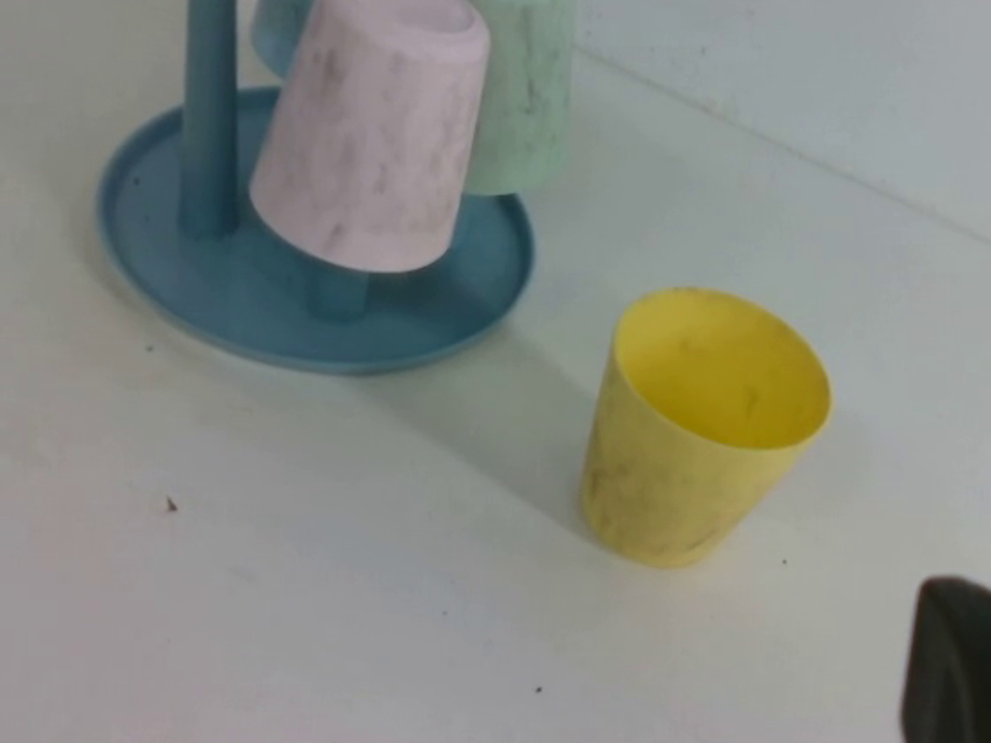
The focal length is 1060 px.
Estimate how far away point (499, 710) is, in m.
0.34
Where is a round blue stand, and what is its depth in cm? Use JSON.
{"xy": [257, 298], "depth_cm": 44.4}
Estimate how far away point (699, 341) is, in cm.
39.7
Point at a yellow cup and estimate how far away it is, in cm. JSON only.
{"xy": [715, 398], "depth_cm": 41.1}
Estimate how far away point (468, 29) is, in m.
0.35
